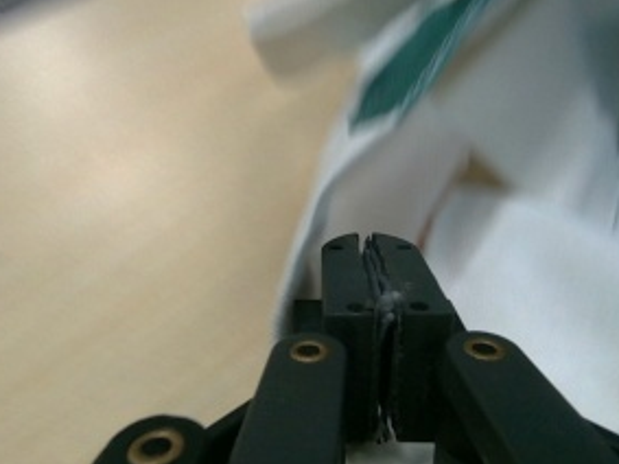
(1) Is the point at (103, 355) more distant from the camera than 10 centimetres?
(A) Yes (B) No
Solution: A
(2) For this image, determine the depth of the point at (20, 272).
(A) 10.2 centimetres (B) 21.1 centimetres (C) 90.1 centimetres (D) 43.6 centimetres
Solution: B
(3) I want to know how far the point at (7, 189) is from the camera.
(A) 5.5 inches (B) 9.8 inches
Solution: B
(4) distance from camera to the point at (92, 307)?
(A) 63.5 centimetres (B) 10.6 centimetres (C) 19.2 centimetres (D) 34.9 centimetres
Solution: C
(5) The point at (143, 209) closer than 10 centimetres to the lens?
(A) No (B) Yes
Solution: A
